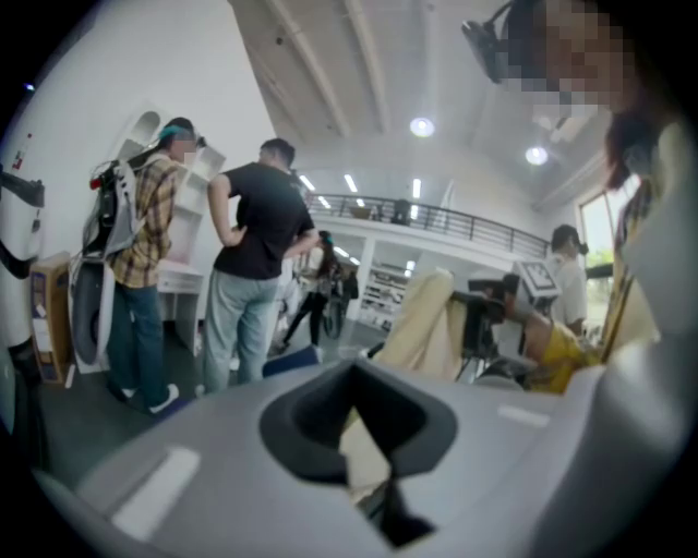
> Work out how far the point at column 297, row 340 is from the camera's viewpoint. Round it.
2.2 m
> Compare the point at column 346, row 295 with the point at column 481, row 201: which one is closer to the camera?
the point at column 346, row 295
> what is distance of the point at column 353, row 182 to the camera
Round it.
5.3 m
